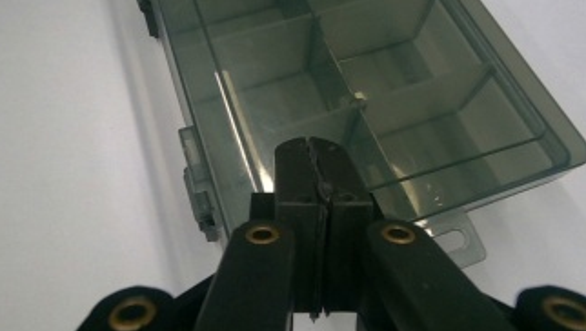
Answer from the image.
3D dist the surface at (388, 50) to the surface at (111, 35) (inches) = 6.0
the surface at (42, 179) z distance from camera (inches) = 7.1
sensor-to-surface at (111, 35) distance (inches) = 8.4
